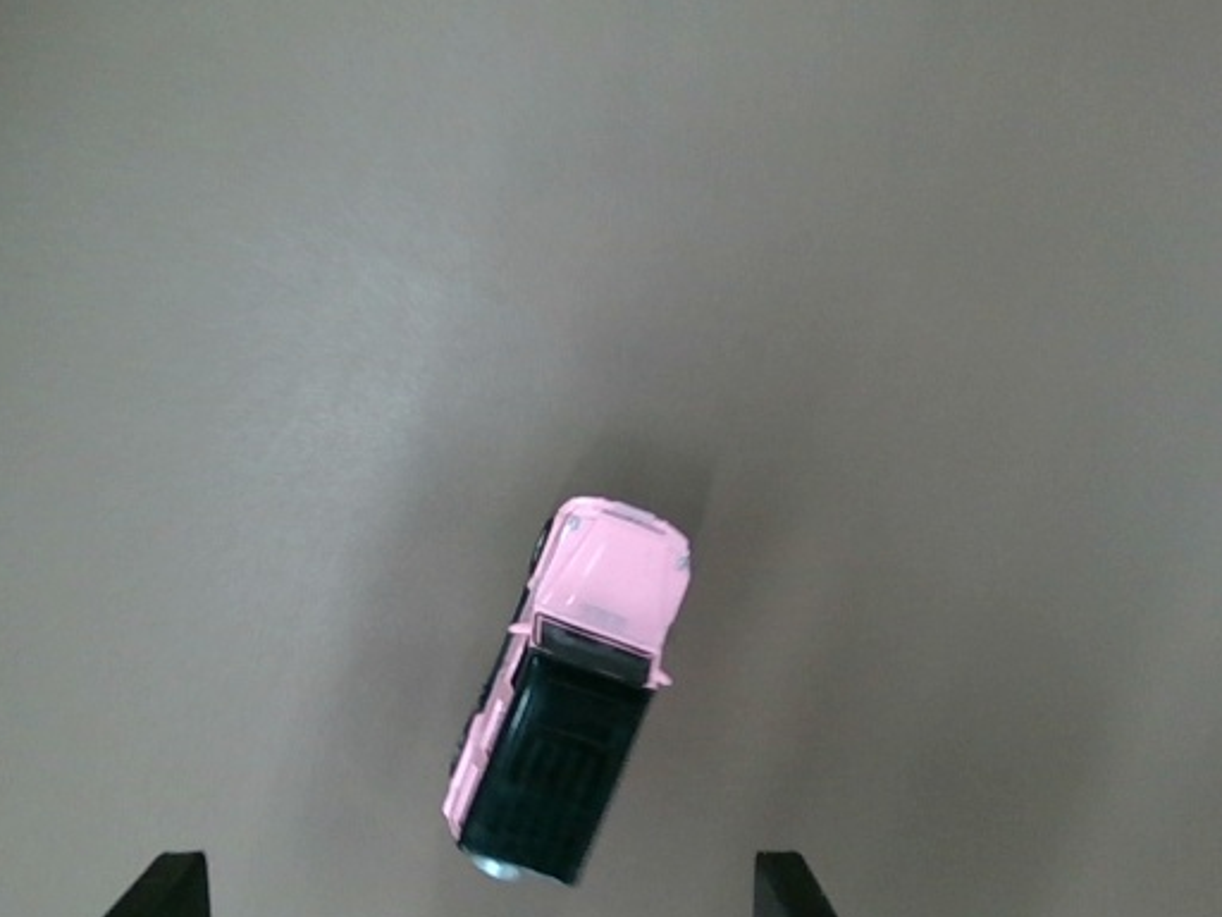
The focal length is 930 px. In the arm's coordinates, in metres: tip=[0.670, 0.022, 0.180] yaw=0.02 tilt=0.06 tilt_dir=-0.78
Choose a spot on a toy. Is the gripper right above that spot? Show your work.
Toy: at (574, 686)
Spot straight below the gripper: (493, 630)
Gap right in the image ≈ 0.024 m
Gap up in the image ≈ -0.001 m
Image right, in the arm's axes = (cos(yaw), sin(yaw)) = (cos(0.02), sin(0.02)) = (1.000, 0.020)
Image up, in the arm's axes = (-sin(yaw), cos(yaw)) = (-0.020, 1.000)
Move = gap right × image right + gap up × image up = 0.024 × (1.000, 0.020) + (-0.001) × (-0.020, 1.000) = (0.024, -0.001) m
New position = tip + move = (0.670, 0.022) + (0.024, -0.001) = (0.694, 0.021) m
Length of the move = √(0.024² + (-0.001)²) = 0.024 m
Lined up (within 0.02 m)? 0.024 ≥ 0.02, so no
